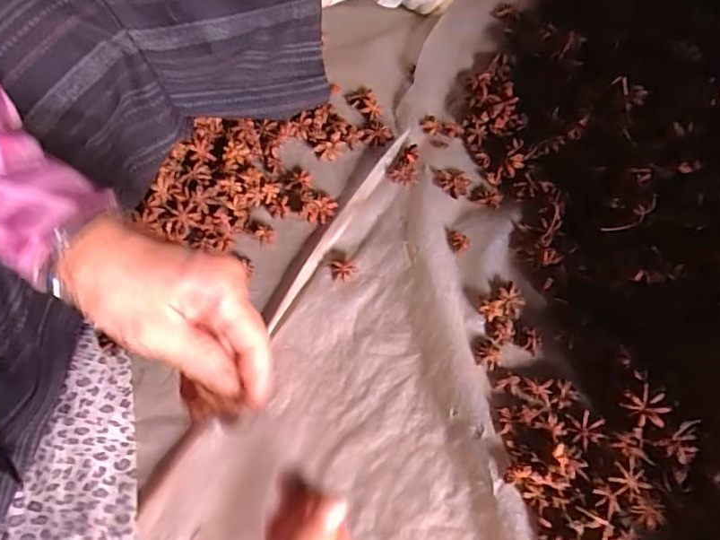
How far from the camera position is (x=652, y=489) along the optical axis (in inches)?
15.13

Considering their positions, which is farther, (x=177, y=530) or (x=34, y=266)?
(x=177, y=530)

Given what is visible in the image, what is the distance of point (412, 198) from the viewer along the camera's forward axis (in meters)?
0.506

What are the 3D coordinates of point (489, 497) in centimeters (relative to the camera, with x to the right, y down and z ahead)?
(9.8, 17.3, 38.9)

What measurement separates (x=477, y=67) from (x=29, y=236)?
50.2 centimetres

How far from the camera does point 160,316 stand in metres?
0.249

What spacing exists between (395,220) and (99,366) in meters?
0.297

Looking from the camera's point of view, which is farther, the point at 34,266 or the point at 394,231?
the point at 394,231

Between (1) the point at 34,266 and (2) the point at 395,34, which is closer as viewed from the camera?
(1) the point at 34,266

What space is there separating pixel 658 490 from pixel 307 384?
279 millimetres

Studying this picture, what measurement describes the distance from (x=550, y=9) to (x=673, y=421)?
49.5cm

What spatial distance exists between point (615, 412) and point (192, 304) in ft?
1.093

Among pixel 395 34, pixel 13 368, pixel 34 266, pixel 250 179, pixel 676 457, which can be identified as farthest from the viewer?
pixel 395 34

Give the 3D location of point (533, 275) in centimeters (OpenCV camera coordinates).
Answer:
(15.8, 0.5, 46.5)

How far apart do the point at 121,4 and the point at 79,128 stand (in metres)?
0.092

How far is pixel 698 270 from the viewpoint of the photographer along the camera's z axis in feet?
1.284

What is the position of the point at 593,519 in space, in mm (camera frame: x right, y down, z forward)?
(170, 182, 375)

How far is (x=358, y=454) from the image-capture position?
0.411 metres

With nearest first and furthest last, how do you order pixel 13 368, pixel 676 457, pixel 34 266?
pixel 34 266 → pixel 13 368 → pixel 676 457

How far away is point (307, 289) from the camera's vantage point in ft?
1.515

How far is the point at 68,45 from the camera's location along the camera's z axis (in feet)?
1.102

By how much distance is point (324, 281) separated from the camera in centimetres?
46.5

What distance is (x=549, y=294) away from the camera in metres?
0.456
